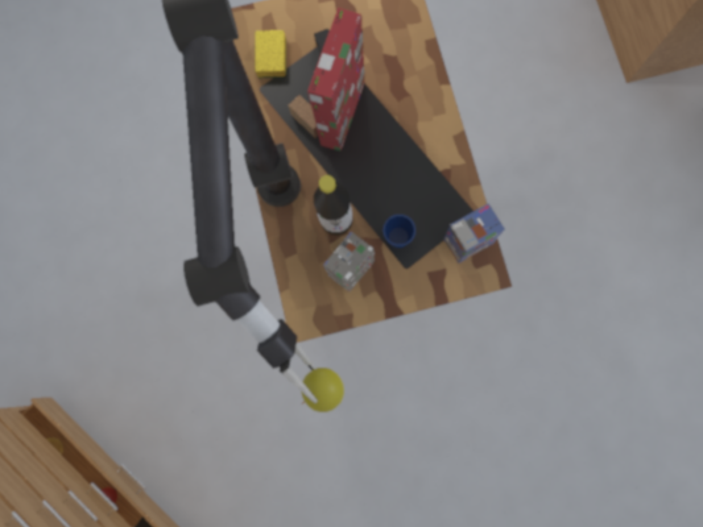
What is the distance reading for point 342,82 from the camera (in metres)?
1.314

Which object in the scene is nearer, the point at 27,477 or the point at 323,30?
the point at 323,30

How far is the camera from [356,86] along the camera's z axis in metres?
1.498

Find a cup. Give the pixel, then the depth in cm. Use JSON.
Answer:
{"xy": [398, 231], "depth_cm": 151.7}

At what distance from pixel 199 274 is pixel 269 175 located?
1.360 feet

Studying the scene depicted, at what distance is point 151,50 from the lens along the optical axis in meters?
2.640

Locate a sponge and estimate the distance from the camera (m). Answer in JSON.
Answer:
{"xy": [271, 54], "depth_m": 1.573}

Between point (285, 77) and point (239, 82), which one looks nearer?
point (239, 82)

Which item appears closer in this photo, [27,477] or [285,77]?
[285,77]

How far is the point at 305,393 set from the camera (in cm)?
106.9

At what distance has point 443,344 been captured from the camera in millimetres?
2390

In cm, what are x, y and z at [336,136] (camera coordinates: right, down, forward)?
(-3.3, -28.9, 146.6)

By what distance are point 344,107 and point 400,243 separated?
335 mm

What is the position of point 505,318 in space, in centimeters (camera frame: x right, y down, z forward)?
(57.2, 20.1, 239.7)

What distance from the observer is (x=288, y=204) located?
60.58 inches

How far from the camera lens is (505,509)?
228.4 centimetres

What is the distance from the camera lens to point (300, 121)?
156.4cm

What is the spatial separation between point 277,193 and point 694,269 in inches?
67.79

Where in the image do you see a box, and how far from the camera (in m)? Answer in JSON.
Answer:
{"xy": [304, 115], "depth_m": 1.519}

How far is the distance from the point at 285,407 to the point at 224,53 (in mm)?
1638
